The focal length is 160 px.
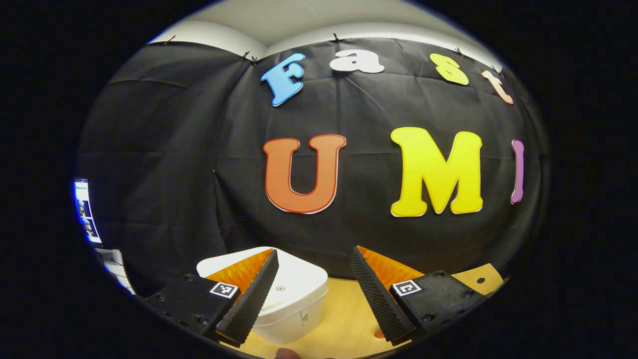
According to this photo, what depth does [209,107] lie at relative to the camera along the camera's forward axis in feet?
1.759

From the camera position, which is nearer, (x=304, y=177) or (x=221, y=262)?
(x=221, y=262)

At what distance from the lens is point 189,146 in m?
0.495

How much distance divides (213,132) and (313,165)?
1.669 ft

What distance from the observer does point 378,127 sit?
455mm

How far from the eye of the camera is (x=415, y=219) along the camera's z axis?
1.329 ft

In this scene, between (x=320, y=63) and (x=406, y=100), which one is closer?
(x=406, y=100)

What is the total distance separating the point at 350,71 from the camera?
19.02 inches

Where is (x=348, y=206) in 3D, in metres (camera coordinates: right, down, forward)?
(0.095, 0.077, 0.482)

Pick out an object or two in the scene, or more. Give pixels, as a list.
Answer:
- desktop [344, 324]

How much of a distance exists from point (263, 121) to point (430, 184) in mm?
666

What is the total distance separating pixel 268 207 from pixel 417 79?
2.683 ft

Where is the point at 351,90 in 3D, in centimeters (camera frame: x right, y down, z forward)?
(12.2, -39.2, 48.7)

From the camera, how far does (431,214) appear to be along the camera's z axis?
0.387m

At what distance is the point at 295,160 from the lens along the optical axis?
0.539 metres

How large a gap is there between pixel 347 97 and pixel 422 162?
1.187 feet

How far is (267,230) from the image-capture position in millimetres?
561

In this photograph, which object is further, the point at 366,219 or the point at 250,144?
the point at 250,144
